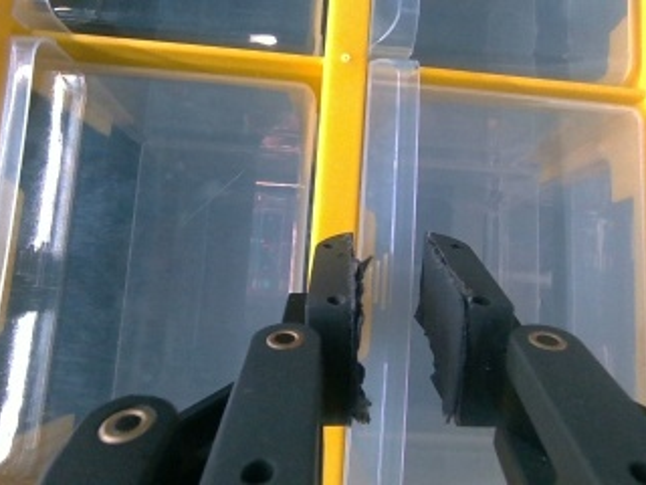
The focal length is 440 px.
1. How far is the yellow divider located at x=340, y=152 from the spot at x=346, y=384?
65 mm
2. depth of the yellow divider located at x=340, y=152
119 mm
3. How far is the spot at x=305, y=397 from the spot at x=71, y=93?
111 mm
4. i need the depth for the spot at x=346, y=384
78 mm
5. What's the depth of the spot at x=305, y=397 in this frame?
61 mm
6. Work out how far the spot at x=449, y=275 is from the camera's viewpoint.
87 mm
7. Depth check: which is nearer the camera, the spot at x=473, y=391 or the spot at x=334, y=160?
the spot at x=473, y=391
